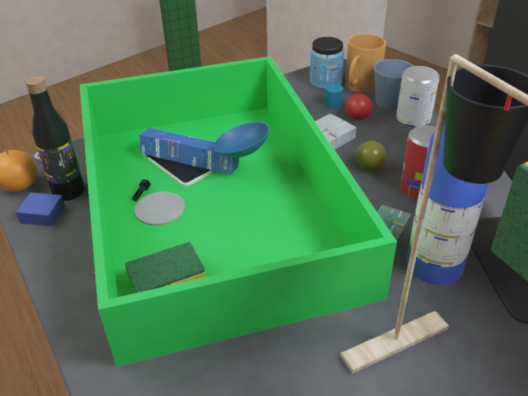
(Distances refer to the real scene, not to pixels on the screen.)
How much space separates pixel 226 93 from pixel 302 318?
590mm

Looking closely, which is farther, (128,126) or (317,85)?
(317,85)

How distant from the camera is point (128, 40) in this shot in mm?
3504

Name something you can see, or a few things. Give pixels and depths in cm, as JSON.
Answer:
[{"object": "cylinder", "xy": [333, 96], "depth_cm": 125.9}, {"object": "box", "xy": [186, 150], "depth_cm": 108.7}]

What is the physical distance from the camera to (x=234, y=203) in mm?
1028

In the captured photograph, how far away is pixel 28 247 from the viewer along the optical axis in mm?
955

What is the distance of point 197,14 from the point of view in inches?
148.43

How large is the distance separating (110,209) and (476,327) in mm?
636

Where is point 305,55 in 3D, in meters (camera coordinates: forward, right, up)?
(2.964, 0.217, 0.743)

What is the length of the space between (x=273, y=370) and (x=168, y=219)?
350 millimetres

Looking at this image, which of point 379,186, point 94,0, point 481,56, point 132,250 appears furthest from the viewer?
point 94,0

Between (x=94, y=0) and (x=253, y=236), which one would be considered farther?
(x=94, y=0)

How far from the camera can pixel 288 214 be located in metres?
1.000

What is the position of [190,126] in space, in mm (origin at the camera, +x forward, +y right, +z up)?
(1230, -160, 155)

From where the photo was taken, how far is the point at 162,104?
3.955ft

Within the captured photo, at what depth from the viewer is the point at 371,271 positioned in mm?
801

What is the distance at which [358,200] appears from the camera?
2.789 ft

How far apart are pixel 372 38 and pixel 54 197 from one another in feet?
2.617
